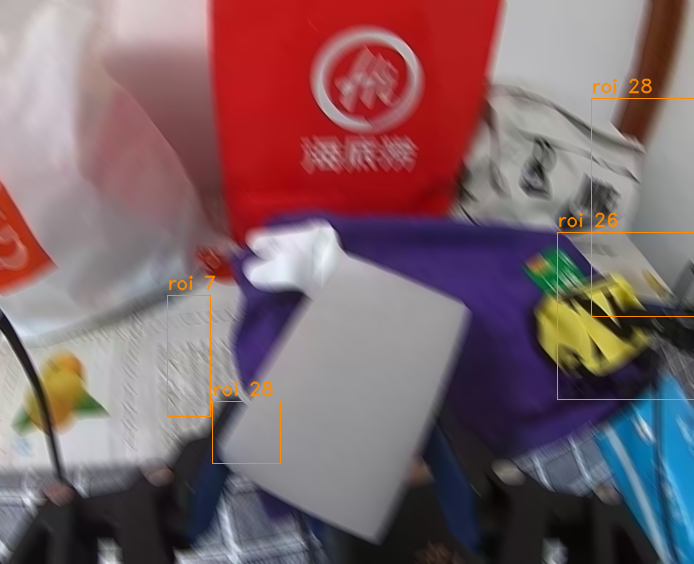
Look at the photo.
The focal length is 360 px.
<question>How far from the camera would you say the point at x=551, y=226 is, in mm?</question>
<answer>365 mm</answer>
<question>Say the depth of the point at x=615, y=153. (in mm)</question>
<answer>366 mm</answer>
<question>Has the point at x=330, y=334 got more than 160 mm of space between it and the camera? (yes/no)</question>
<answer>no</answer>
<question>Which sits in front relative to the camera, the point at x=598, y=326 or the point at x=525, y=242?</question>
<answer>the point at x=598, y=326</answer>
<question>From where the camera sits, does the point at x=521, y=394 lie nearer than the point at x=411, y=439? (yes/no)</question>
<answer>no</answer>
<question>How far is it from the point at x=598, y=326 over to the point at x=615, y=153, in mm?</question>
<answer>319 mm</answer>
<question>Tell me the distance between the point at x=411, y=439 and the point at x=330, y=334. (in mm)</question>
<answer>39 mm</answer>
